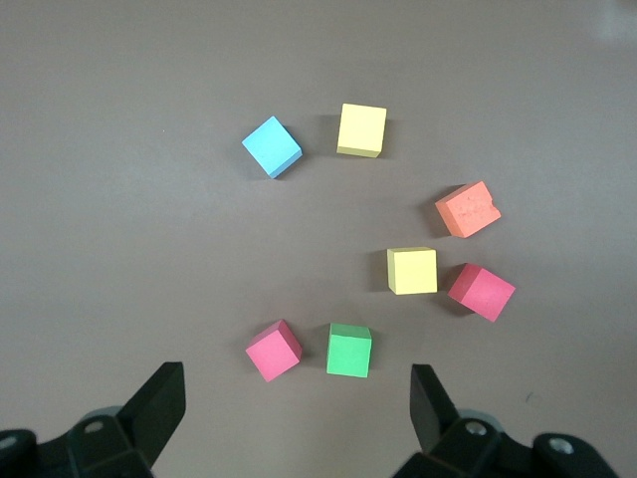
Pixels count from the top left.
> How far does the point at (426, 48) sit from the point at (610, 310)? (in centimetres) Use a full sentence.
From the point at (610, 310) to the point at (426, 48) it is 52.4 cm.
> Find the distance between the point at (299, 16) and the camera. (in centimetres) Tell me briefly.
The depth at the point at (299, 16) is 59.5 cm.
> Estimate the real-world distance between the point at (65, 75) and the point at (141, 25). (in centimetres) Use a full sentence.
The real-world distance between the point at (65, 75) and the point at (141, 25) is approximately 14.3 cm.
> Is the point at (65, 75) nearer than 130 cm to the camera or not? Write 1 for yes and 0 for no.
1
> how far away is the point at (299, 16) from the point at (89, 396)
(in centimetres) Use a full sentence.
Taking depth into account, the point at (89, 396) and the point at (299, 16) are 70.2 cm apart.
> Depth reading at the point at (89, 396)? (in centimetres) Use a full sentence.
From the lens, the point at (89, 396) is about 63.4 cm away.
